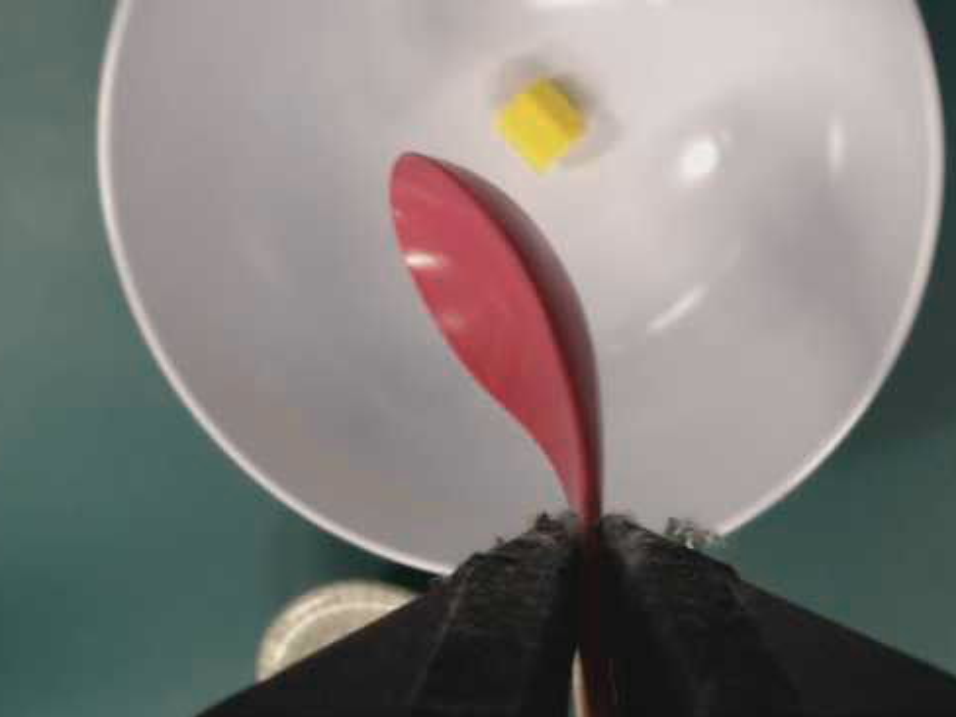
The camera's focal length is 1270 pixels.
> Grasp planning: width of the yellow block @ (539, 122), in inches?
0.6 in
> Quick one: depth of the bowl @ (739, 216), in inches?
10.2 in
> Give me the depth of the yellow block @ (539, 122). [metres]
0.259 m
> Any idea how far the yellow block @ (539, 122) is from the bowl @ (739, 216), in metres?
0.045 m
